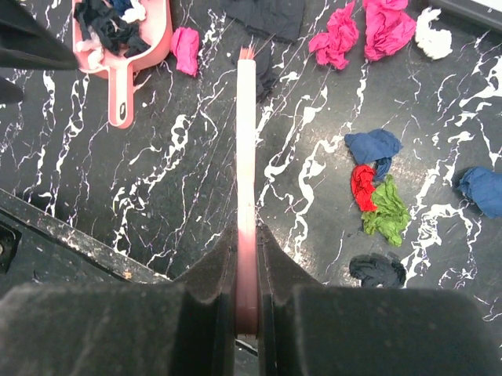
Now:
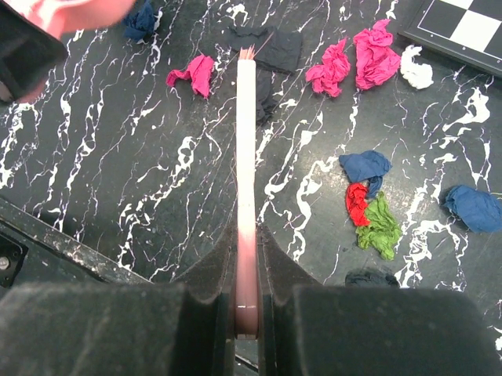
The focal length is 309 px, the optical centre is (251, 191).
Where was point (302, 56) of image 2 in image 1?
[305, 22]
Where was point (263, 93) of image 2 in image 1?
[262, 66]
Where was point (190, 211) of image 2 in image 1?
[187, 194]
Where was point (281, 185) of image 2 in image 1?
[282, 167]
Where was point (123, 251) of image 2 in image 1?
[118, 236]
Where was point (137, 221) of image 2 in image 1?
[131, 205]
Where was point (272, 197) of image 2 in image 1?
[272, 179]
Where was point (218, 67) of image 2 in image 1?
[212, 37]
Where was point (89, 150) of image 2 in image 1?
[77, 131]
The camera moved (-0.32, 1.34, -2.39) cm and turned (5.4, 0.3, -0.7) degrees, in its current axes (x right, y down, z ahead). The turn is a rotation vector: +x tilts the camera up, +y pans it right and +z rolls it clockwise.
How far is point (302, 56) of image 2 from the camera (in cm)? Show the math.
Same point in image 1: (305, 22)
Lens distortion: small
Without the rotation = (305, 22) rotated by (-5.4, -0.3, 0.7) degrees = (303, 59)
Parallax in y = 59 - 56 = 3 px, too small to triangulate
Estimated depth ≈ 38.6 cm
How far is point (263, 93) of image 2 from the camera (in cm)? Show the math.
Same point in image 1: (262, 66)
Lens distortion: small
Without the rotation = (262, 66) rotated by (-5.4, -0.3, 0.7) degrees = (261, 99)
Parallax in y = 99 - 93 = 6 px, too small to triangulate
Estimated depth ≈ 37.9 cm
